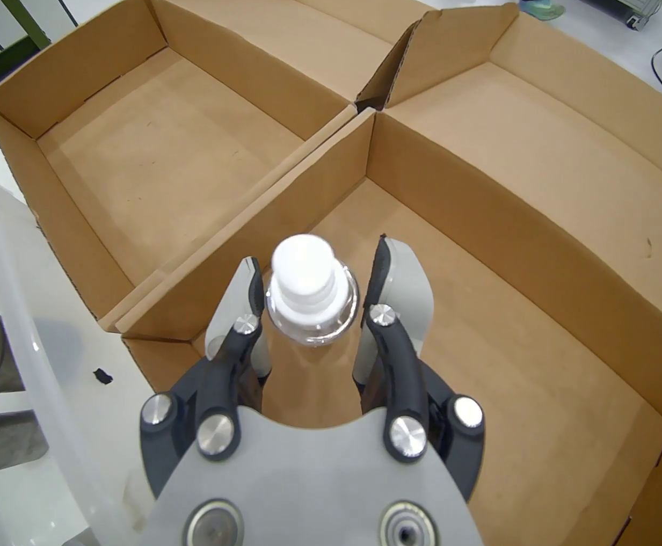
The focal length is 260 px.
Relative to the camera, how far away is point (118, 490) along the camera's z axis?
0.168 metres

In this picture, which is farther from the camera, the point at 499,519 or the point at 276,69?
the point at 276,69

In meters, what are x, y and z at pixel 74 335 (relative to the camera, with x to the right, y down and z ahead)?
(-0.212, 0.052, 0.198)

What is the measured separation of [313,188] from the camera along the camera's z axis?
0.576 ft

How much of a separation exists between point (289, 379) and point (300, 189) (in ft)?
0.434

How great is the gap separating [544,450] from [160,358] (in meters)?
0.252

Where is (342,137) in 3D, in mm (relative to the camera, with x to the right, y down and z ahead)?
(7, -88, 161)

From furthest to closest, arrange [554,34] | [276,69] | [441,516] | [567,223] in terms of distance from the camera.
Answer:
[554,34]
[276,69]
[567,223]
[441,516]

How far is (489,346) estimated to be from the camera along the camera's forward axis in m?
0.186

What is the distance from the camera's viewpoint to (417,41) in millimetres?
147

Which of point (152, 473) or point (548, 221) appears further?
point (548, 221)

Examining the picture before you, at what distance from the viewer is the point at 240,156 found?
0.779 ft

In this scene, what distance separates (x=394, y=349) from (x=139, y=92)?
389mm

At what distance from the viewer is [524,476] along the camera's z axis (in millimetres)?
163

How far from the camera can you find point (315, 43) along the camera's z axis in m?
0.230

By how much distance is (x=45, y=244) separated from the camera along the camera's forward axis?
21.7 centimetres

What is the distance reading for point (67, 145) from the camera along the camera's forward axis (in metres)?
0.251

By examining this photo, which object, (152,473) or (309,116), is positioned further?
(309,116)

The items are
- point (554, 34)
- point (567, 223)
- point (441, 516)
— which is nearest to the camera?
point (441, 516)

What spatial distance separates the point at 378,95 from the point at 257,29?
5.82 inches

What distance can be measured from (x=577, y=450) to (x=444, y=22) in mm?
306

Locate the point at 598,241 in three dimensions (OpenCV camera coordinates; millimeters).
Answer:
(156, -18, 141)

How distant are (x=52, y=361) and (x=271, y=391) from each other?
0.611 feet
